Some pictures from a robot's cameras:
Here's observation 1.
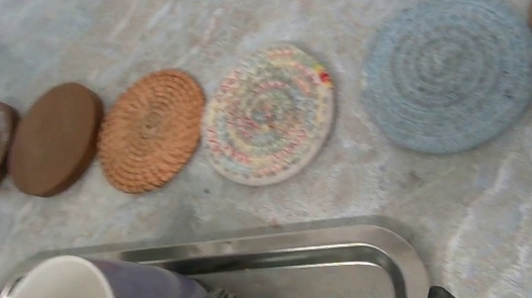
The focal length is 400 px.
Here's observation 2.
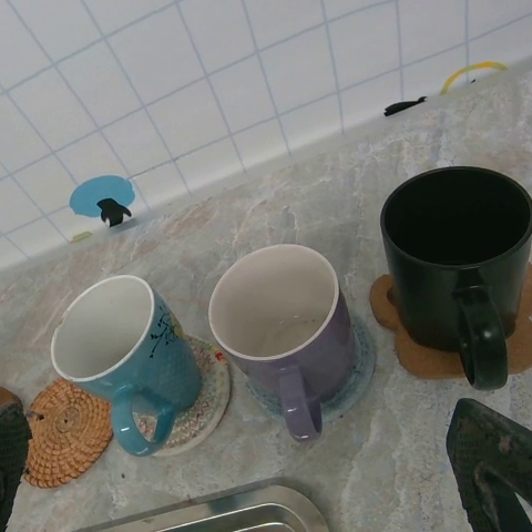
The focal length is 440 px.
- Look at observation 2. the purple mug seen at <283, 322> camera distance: 35 centimetres.
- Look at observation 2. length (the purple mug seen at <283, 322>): 12 centimetres.
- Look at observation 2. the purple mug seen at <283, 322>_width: 8 centimetres.
